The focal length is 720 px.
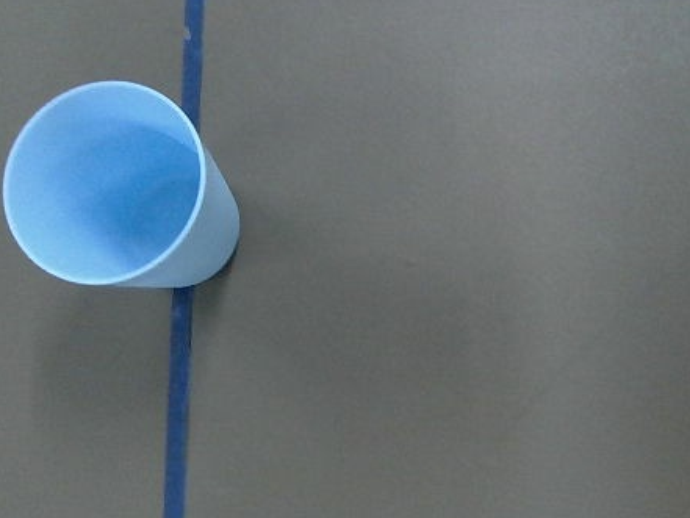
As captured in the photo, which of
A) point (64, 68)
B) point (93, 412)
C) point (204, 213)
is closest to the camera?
point (204, 213)

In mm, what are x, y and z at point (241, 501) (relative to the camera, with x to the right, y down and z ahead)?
(-46, 108, 327)

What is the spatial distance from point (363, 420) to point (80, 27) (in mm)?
245

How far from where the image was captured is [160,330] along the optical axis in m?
0.346

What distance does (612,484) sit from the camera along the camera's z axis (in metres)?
0.308

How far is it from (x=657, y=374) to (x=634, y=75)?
0.141 m

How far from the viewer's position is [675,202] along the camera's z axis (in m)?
0.325

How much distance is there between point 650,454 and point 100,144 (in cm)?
27.1

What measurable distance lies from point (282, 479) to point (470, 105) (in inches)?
7.66

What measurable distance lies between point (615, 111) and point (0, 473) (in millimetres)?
332

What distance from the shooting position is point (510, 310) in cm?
32.7

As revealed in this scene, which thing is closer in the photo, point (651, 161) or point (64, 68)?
point (651, 161)

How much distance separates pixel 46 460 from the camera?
1.122 ft

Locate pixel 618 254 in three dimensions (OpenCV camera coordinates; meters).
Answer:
(0.126, -0.002, 0.324)

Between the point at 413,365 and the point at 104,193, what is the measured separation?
6.28 inches

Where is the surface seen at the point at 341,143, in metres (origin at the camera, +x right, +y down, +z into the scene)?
(-0.001, -0.056, 0.351)

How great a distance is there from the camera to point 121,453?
0.338 m

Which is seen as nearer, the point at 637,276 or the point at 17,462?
the point at 637,276

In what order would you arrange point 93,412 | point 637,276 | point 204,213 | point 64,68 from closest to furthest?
point 204,213 < point 637,276 < point 93,412 < point 64,68

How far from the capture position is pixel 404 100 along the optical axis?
35.0 centimetres

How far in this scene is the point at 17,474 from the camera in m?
0.343

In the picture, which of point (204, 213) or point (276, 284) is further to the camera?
point (276, 284)

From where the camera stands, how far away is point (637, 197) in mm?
327
